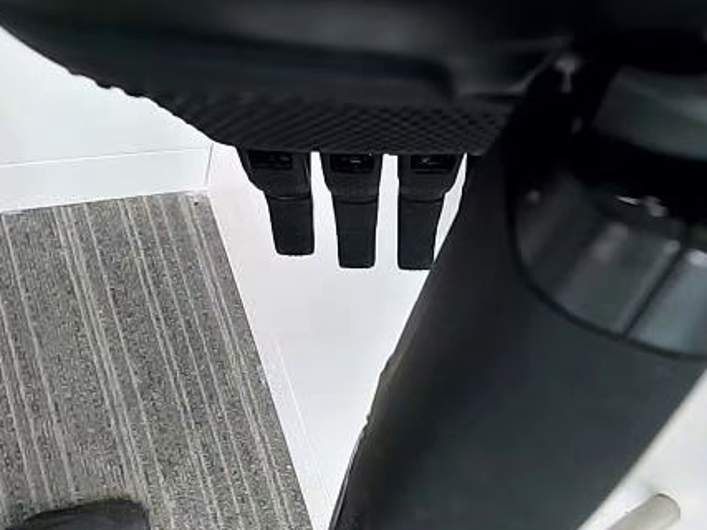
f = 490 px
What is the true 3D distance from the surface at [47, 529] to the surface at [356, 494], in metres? Approx. 0.532 metres.
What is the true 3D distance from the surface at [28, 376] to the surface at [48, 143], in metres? Approx. 0.237 metres.
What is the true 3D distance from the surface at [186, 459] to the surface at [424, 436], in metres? Approx. 0.564 metres.
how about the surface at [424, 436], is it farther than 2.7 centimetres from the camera Yep.
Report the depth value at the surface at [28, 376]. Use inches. Approx. 20.9 inches.
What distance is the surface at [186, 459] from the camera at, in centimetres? Approx. 55.1 centimetres.
